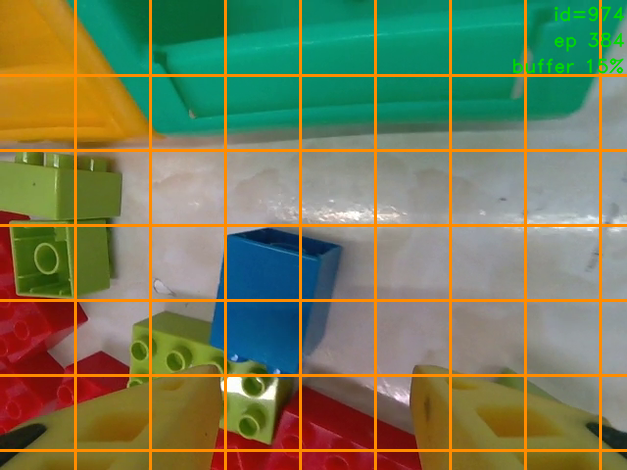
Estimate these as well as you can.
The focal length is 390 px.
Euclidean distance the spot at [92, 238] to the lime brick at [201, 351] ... 6.8 cm
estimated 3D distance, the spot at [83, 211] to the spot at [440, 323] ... 14.4 cm
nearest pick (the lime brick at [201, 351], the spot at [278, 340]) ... the spot at [278, 340]
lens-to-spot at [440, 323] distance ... 13.7 cm
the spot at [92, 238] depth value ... 16.1 cm
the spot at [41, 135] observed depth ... 13.8 cm
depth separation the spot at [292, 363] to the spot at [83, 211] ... 3.2 cm
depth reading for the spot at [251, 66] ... 10.2 cm
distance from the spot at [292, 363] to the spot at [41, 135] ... 12.1 cm
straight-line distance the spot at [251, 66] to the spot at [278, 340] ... 8.0 cm
